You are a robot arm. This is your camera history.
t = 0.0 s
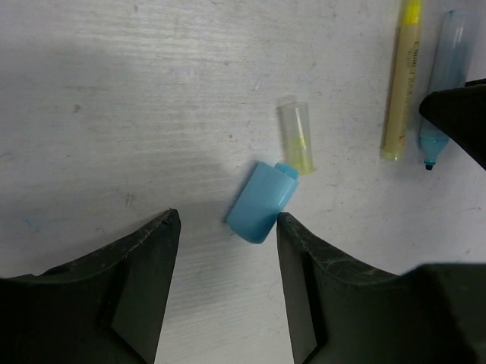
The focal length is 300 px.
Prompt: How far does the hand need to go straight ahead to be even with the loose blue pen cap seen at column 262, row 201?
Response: Approximately 0.3 inches.

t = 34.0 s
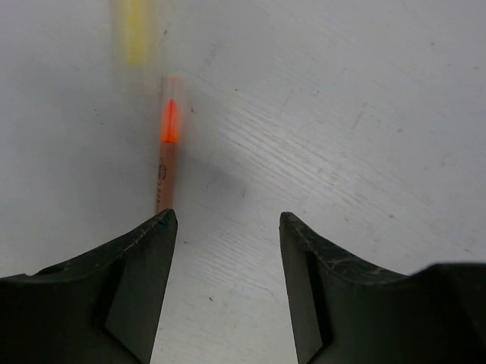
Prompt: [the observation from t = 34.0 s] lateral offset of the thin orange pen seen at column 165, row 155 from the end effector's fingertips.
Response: 1.7 inches to the left.

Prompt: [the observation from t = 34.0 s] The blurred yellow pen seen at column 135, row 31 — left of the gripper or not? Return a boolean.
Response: True

